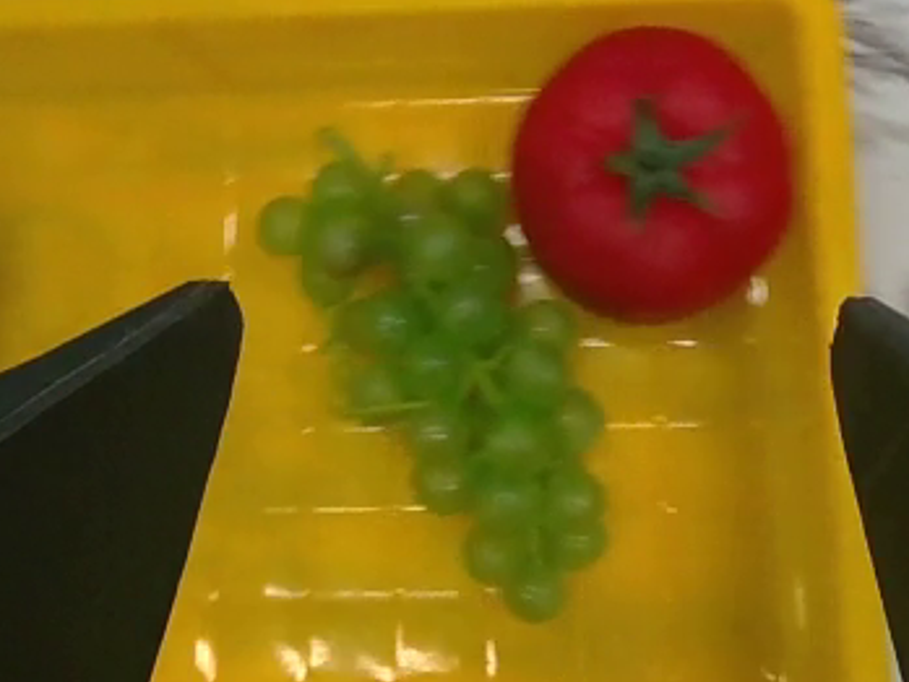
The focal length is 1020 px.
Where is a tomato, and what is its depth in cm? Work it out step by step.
Location: (652, 175)
Edges: (549, 278), (748, 79)
Size in pixels = √((748 - 549)² + (278 - 79)²) = 281 px
Actual size ≈ 7.4 cm
Distance = focal length × actual size / size in pixels = 1020 × 7.4 / 281 = 26.9 cm
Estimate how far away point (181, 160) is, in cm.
33.4
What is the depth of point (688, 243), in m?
0.262
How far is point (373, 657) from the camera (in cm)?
30.2
